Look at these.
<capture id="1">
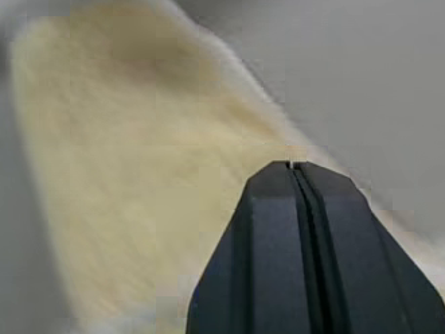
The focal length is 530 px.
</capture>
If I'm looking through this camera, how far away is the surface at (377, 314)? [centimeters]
6.2

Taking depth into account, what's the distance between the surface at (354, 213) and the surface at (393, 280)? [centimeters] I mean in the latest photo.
1.1

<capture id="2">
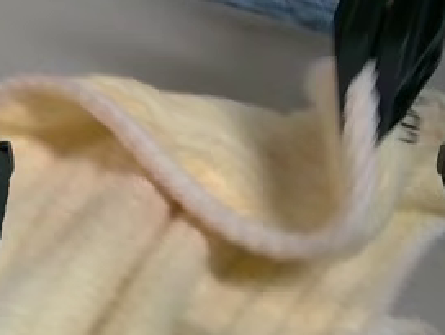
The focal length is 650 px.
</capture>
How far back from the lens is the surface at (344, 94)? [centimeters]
20.2

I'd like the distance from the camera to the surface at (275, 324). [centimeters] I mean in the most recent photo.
19.1

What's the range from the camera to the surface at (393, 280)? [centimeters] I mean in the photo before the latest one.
6.6

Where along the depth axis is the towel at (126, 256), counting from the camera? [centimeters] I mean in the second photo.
17.9

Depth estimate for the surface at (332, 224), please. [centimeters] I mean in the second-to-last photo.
7.2

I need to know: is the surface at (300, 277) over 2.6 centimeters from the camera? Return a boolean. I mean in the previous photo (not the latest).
True

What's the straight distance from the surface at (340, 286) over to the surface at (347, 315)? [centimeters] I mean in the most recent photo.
1.0

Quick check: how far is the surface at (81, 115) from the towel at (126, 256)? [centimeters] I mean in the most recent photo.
4.4

